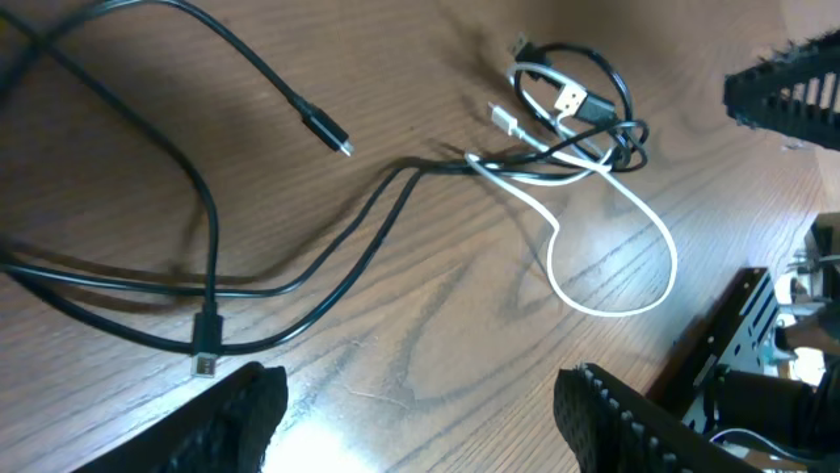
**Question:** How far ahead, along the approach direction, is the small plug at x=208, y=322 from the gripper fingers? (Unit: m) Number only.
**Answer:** 0.066

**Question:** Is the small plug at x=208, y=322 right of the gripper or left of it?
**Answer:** left

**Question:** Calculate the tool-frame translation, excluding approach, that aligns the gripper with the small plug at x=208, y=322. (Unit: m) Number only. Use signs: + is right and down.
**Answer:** -0.085, 0.032

